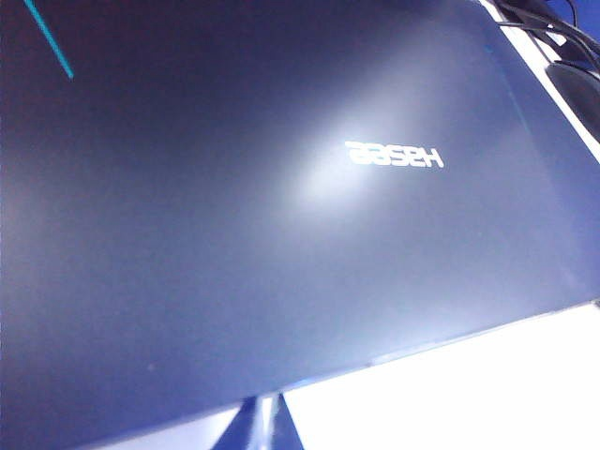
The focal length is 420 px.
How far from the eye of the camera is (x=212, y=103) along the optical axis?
13.7 centimetres

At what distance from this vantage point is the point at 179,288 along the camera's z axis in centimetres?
10.2

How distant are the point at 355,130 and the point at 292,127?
2.8 cm

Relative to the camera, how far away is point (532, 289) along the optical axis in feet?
0.536

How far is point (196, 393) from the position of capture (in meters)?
0.092

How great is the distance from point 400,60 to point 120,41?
130 millimetres

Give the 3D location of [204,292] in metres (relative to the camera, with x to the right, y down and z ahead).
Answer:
(-0.025, 0.016, 0.104)

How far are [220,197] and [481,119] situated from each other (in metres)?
0.152

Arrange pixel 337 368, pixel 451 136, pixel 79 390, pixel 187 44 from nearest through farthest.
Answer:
pixel 79 390, pixel 337 368, pixel 187 44, pixel 451 136

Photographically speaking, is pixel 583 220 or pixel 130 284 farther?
pixel 583 220

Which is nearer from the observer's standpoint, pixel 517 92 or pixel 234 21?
pixel 234 21

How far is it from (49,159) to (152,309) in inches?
1.78

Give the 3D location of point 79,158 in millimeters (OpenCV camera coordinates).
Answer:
(-57, -17, 107)

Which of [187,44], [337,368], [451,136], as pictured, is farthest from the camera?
[451,136]

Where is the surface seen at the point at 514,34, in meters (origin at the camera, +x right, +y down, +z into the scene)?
(0.199, -0.185, 0.413)

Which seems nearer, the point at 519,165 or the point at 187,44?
the point at 187,44

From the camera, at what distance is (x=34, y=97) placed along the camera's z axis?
0.360 ft

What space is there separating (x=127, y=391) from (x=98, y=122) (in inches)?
2.77

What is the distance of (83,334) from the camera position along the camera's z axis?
88mm

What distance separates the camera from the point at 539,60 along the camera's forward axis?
40.4cm

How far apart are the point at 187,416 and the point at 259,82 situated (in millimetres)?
111

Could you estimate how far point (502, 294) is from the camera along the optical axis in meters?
0.154

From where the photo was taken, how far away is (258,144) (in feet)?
0.450
